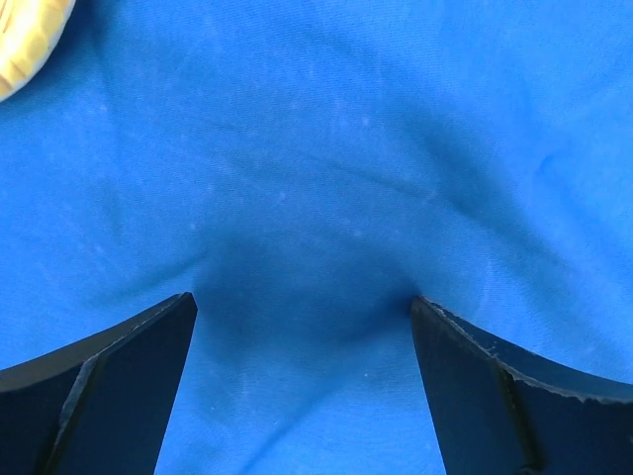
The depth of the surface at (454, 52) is 12.2 centimetres.
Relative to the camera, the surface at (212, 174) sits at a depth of 14.0 centimetres.
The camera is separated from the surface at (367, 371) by 15.6 centimetres.
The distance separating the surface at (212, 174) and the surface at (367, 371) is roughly 9.8 centimetres.
